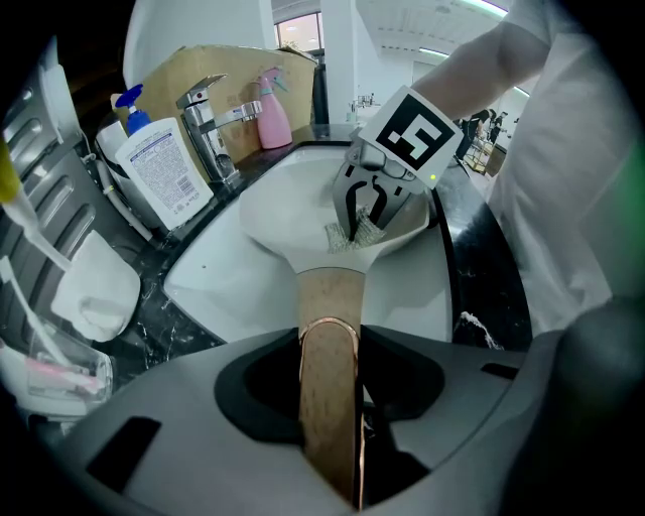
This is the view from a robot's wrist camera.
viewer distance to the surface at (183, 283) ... 0.17 m
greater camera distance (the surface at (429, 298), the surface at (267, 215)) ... the surface at (267, 215)
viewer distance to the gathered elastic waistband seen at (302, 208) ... not visible
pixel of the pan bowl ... (303, 203)
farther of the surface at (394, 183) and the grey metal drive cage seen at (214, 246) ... not in the image
